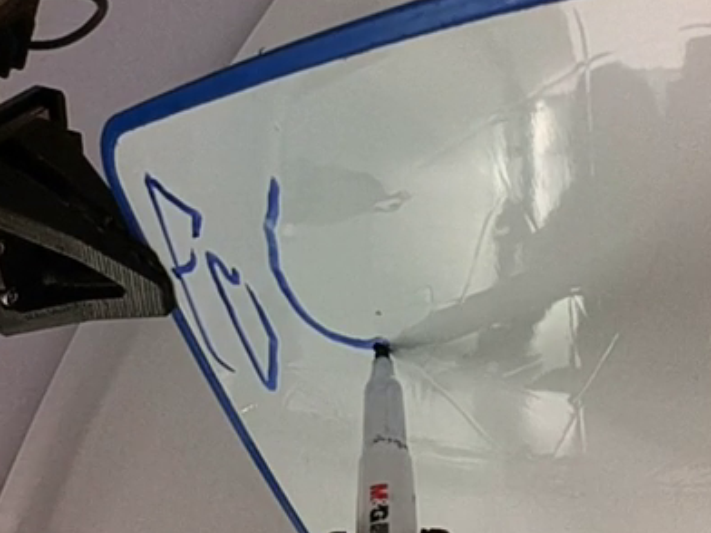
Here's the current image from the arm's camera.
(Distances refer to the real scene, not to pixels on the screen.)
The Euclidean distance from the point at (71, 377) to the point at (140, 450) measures 16cm.
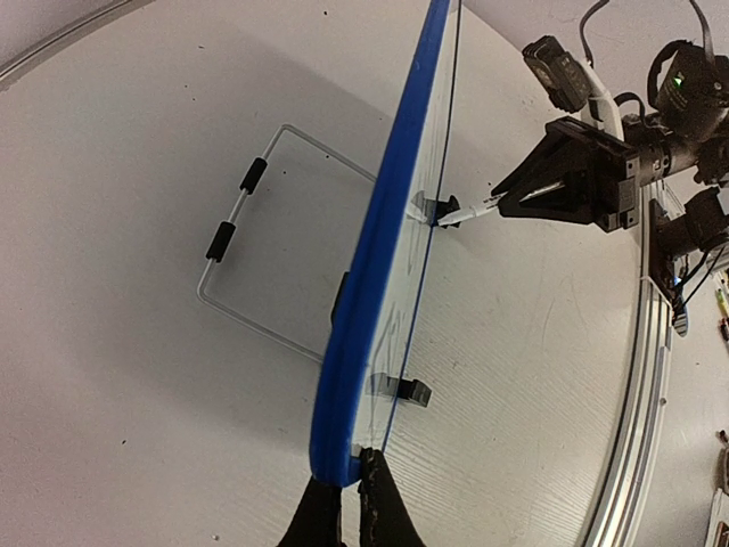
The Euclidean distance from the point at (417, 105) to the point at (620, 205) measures 25cm.
